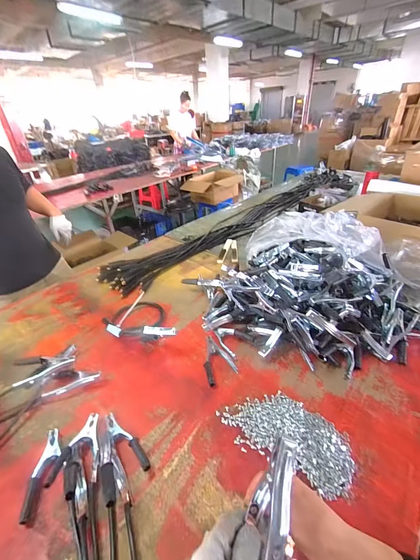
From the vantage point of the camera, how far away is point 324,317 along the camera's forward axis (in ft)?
2.222

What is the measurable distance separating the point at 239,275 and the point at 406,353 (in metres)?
0.482

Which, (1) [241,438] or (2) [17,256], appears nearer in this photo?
(1) [241,438]

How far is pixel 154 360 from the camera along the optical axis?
27.89 inches

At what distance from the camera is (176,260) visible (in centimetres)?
113.7

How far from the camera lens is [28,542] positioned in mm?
419

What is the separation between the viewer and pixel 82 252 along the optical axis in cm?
226.0

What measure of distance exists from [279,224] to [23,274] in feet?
3.784

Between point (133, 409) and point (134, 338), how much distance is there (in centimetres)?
21.7

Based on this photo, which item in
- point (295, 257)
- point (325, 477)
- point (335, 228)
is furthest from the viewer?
point (295, 257)

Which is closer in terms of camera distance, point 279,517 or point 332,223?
point 279,517

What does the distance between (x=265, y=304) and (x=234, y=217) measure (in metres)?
0.898

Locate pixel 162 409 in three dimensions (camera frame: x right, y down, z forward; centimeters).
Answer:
(-11.0, 29.6, 59.4)

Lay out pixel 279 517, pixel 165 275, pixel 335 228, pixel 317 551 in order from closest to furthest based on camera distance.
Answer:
pixel 279 517 → pixel 317 551 → pixel 335 228 → pixel 165 275

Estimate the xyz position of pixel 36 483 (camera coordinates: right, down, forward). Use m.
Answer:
(-0.317, 0.371, 0.473)

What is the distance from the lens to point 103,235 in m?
2.556

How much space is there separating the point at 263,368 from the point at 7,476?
57.8 centimetres

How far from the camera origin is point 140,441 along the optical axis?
534 mm

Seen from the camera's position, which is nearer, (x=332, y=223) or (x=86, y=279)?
(x=332, y=223)

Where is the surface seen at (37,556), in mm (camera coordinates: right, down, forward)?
(-270, 430, 407)

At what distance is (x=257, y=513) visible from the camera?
317 millimetres

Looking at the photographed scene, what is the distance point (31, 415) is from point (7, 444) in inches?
2.51

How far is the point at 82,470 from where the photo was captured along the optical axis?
493 millimetres
